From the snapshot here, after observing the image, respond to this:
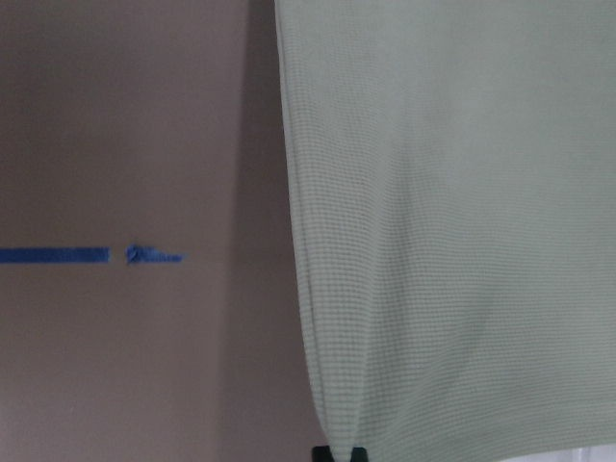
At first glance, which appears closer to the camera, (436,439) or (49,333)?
(436,439)

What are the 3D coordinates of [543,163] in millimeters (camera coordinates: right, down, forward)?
(144, -43, 274)

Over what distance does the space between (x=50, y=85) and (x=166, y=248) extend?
12.4 cm

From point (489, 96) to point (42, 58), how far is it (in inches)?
10.89

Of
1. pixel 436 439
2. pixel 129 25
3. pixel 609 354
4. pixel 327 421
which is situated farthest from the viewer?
pixel 129 25

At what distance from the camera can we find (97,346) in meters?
0.286

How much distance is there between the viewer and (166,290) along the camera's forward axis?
283 millimetres

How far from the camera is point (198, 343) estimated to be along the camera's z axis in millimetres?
284

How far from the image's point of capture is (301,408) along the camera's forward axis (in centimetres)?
28.4

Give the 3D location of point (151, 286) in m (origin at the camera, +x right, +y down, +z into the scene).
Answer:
(-0.099, 0.033, 0.283)

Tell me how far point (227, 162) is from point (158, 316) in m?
0.107

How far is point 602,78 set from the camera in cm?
28.5

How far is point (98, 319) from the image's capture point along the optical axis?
11.21 inches

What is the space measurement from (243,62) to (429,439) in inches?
8.98

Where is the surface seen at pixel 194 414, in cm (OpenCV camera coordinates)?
(-7.3, 11.6, 28.6)

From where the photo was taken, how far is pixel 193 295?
0.283 metres

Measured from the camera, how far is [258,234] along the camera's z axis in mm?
280

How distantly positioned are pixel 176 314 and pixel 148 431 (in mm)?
79

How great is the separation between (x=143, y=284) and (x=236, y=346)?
0.071 metres

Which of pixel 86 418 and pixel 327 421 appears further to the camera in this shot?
pixel 86 418

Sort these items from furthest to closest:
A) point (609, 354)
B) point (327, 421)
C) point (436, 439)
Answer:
point (609, 354), point (436, 439), point (327, 421)

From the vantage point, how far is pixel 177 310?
0.930ft

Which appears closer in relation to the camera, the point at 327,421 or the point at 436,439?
the point at 327,421
